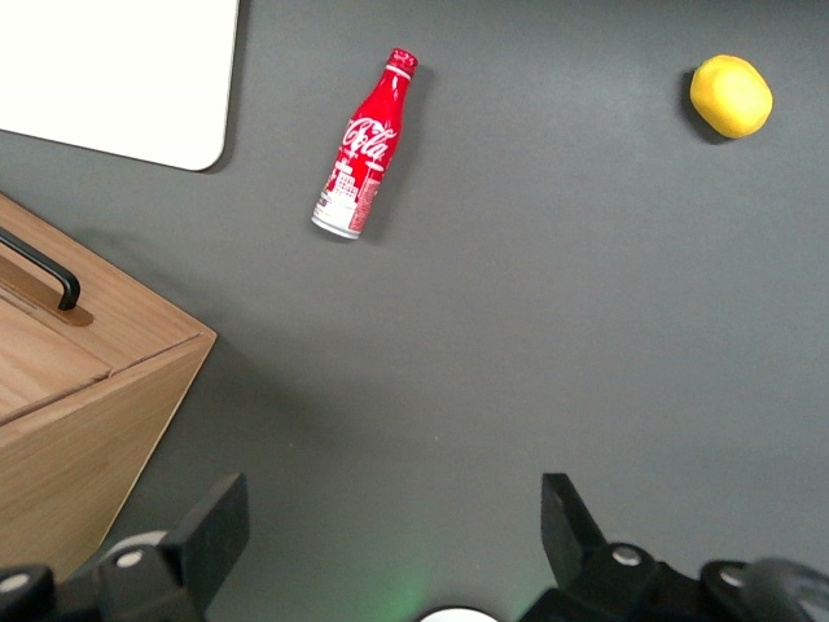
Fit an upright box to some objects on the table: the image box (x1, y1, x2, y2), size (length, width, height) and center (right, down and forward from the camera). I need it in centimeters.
- yellow lemon: [690, 54, 773, 139]; [7.6, 5.1, 4.9]; [28.9, -19.9, 46.2] cm

